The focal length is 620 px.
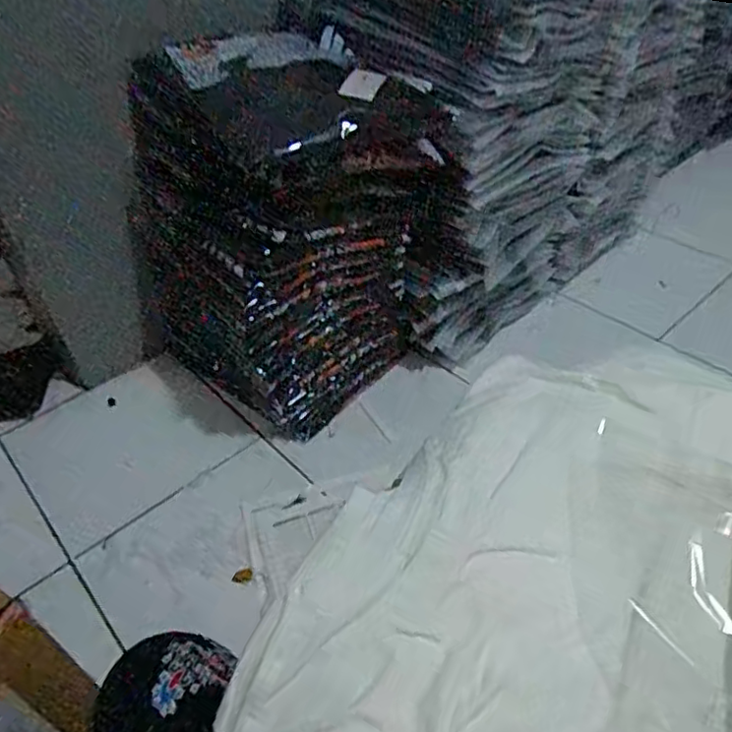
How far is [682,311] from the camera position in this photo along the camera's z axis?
113.9 centimetres

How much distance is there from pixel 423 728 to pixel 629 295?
99.1cm

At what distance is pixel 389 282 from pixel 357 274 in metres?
0.059

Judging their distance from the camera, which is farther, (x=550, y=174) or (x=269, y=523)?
(x=550, y=174)

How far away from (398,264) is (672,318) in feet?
1.885

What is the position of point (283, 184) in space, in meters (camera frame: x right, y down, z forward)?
(-0.093, -0.205, 0.706)

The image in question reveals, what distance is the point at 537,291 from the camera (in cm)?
111.8

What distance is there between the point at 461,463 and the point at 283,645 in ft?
0.575

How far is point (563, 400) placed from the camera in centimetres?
50.8

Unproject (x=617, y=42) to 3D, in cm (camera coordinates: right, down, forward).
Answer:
(36.0, -46.3, 89.3)

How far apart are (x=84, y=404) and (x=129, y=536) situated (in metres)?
0.304

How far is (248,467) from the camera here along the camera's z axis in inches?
35.23

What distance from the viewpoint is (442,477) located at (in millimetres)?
455

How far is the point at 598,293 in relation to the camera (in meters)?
1.164

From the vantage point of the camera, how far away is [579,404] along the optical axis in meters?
0.502

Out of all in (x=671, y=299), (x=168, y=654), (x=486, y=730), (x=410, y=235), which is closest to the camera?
(x=486, y=730)

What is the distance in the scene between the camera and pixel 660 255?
3.970 ft

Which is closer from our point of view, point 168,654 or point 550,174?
point 168,654

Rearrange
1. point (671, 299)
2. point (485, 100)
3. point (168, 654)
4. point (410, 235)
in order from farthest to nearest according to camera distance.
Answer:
point (671, 299), point (410, 235), point (485, 100), point (168, 654)

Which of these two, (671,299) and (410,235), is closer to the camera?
(410,235)

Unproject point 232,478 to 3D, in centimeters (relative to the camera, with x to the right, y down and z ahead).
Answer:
(-18.8, 15.9, 88.0)

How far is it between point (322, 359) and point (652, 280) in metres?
0.687

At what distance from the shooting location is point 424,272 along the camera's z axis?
90.3 cm
